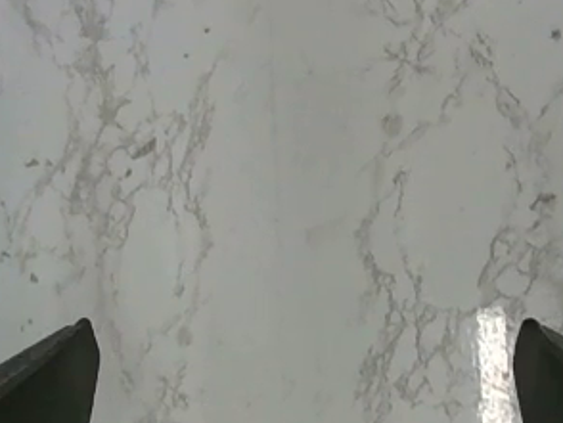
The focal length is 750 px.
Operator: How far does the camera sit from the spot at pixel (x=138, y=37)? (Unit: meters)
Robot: About 0.546 meters.
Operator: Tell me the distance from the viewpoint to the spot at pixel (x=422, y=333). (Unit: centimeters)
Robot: About 39.0 centimeters.
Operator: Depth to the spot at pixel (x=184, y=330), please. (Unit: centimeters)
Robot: About 49.0 centimeters.
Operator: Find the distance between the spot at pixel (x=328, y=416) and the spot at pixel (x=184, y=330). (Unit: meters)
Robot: About 0.121 meters.
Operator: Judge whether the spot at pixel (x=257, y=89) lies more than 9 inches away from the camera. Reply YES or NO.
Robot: YES.
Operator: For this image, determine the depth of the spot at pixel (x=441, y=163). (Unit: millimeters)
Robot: About 395 millimeters.
